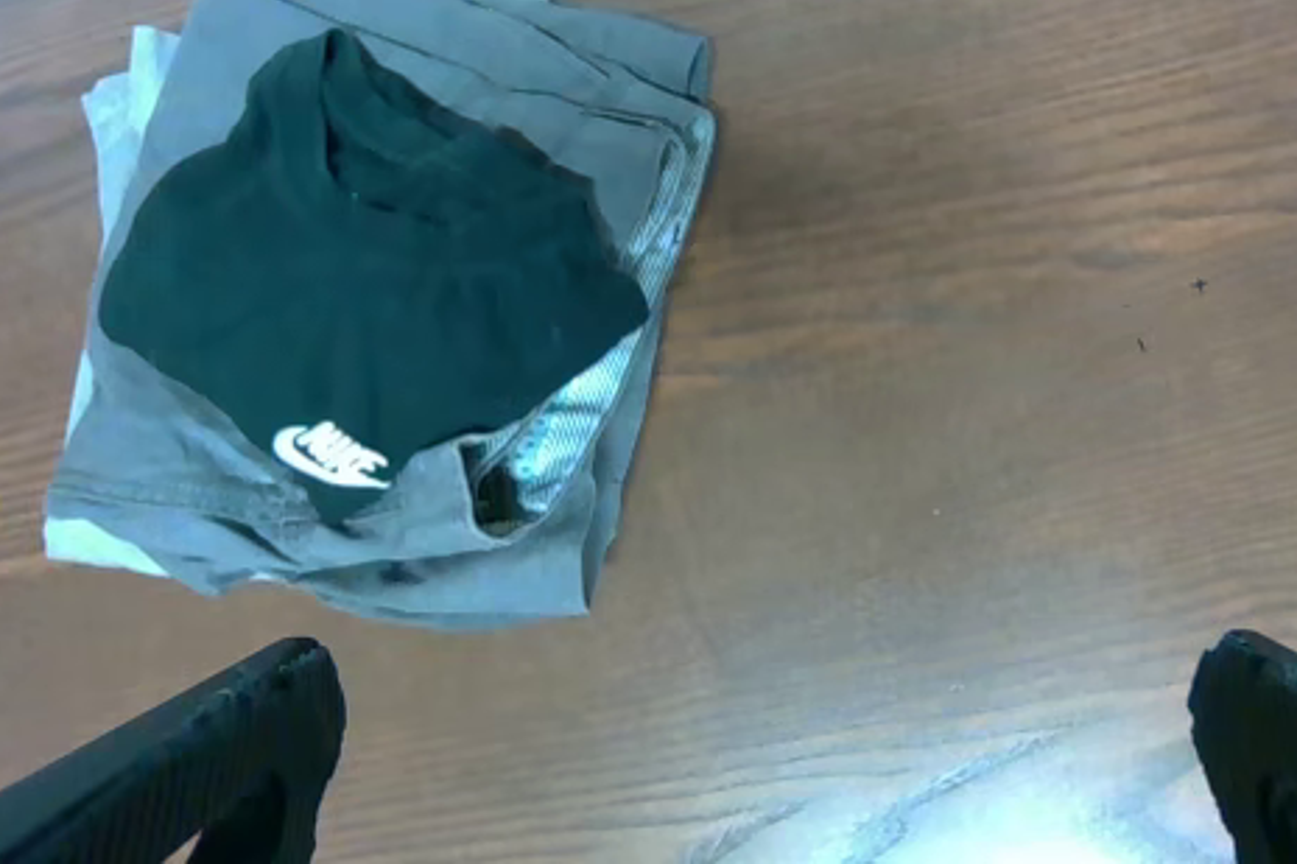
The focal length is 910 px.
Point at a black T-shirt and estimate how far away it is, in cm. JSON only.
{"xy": [359, 278], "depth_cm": 34.4}
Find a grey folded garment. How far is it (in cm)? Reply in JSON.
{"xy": [568, 127], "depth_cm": 38.9}
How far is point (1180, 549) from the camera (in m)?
0.378
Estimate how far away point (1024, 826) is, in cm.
36.2
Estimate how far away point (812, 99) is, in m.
0.449
